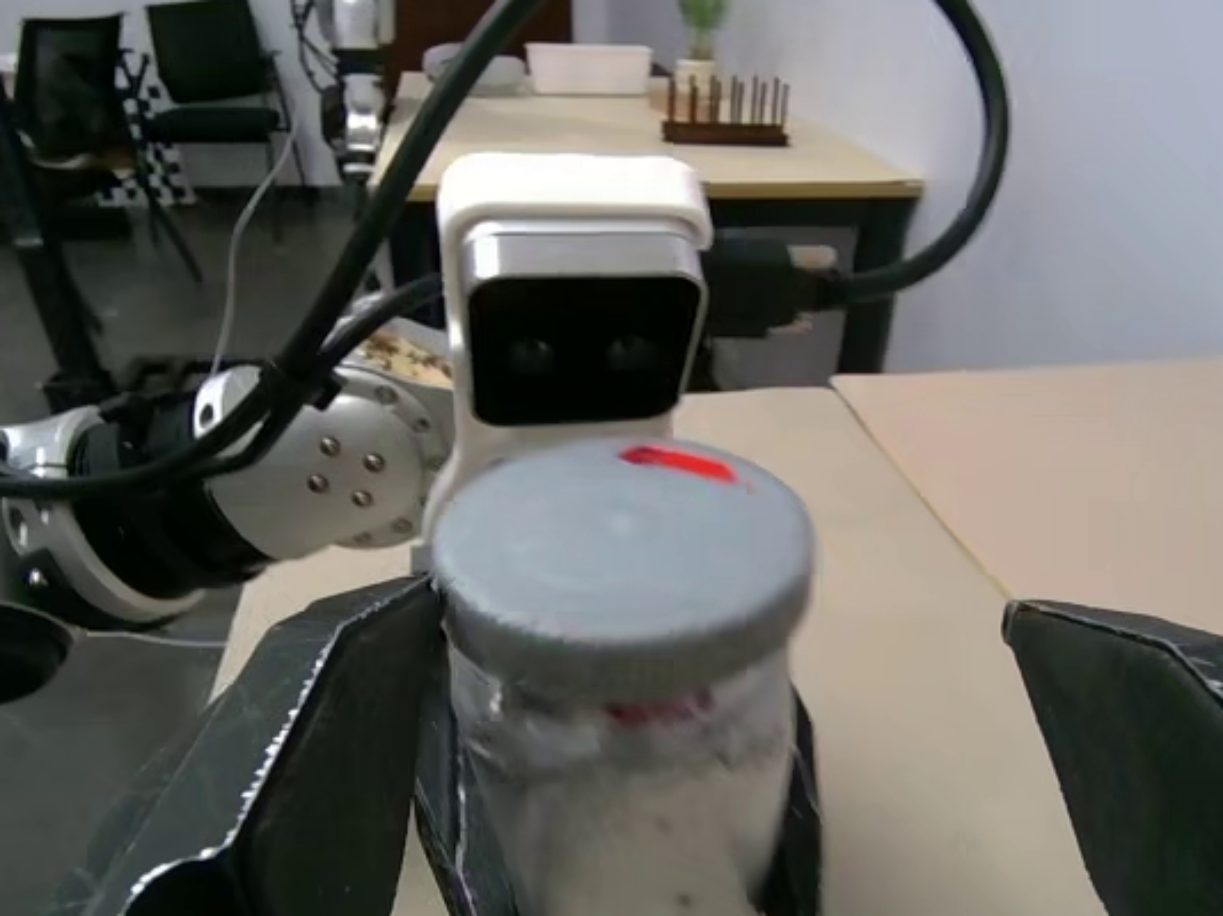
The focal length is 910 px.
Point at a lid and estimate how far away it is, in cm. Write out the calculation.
Location: (614, 571)
Edge pixels: (436, 570), (811, 570)
Apparent span = 811 - 436 = 375 px
Physical span: about 4.1 cm
Distance = focal length * physical span / apparent span = 910 * 4.1 / 375 = 9.9 cm
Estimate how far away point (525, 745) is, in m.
0.098
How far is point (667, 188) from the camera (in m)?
0.161
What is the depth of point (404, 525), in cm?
26.9
